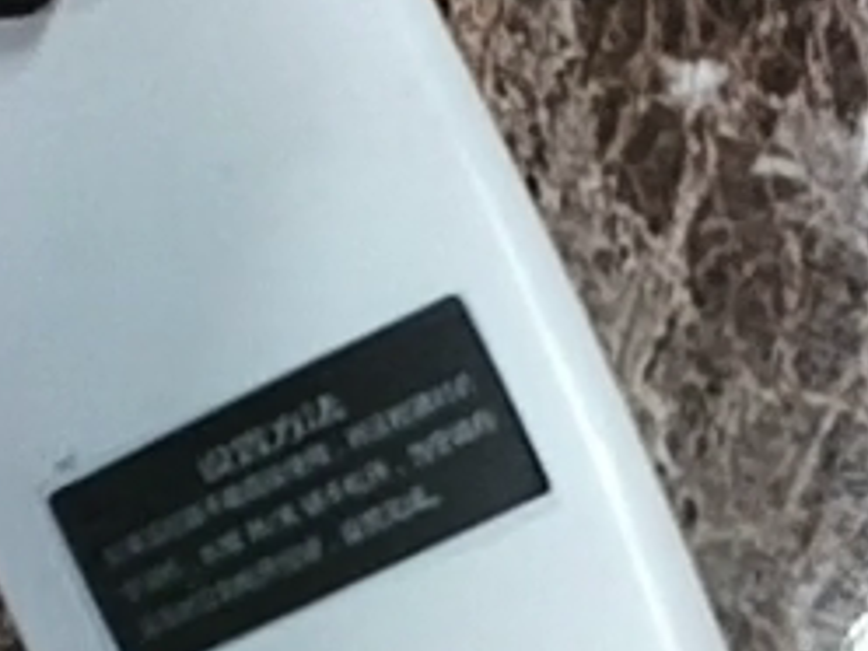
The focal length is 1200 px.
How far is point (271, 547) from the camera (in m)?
0.09
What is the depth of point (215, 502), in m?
0.09
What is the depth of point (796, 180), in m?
0.10
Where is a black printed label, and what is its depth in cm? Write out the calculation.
Pixel: (376, 449)
Opposite edges: (93, 587), (501, 393)
Size in pixels = √((501 − 93)² + (587 − 393)²) = 452 px
Real size ≈ 3.6 cm
Depth = focal length × real size ÷ size in pixels = 1200 × 3.6 ÷ 452 = 9.6 cm
